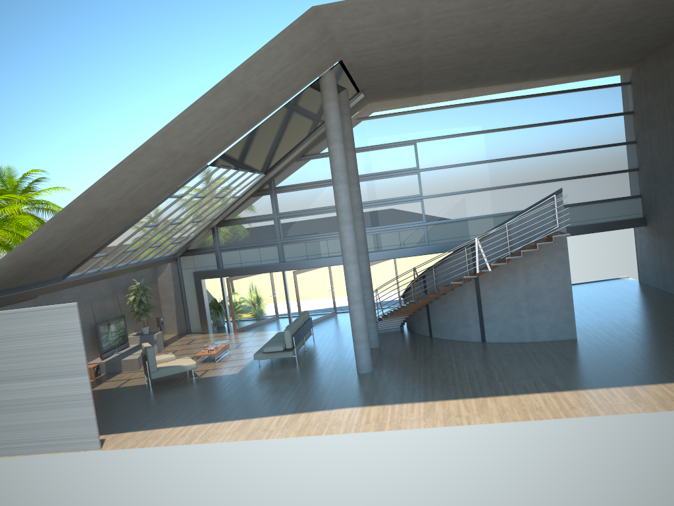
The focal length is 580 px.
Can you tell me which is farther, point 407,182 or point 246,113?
point 407,182

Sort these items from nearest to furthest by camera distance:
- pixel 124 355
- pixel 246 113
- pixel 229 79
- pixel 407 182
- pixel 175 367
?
pixel 229 79, pixel 246 113, pixel 175 367, pixel 124 355, pixel 407 182

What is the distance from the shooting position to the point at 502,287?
14415 millimetres

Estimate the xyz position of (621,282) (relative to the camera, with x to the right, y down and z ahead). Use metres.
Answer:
(9.97, 1.05, 20.49)

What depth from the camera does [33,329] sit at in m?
10.8

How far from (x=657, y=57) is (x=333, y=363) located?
501 inches

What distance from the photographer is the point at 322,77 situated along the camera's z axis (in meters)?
13.0

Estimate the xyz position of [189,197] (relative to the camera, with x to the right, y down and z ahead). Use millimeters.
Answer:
(-3808, -1440, 15109)

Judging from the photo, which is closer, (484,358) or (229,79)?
(229,79)

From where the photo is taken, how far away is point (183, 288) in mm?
21577

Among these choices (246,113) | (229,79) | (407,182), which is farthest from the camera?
(407,182)

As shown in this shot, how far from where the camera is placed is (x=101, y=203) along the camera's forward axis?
1146 cm

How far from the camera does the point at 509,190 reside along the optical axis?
1926 centimetres

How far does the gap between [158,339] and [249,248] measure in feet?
14.2

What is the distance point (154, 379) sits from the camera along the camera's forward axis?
15.4m

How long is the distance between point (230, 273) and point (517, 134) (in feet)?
35.4

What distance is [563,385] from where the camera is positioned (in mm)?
10971

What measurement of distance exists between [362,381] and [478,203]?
878cm

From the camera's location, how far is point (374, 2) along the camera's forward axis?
9665 millimetres

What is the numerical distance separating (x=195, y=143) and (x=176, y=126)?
4.70 ft

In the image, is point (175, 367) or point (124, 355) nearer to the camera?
point (175, 367)

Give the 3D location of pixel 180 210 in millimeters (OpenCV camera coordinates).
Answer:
(-4214, -1144, 15733)

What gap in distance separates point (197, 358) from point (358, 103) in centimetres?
907
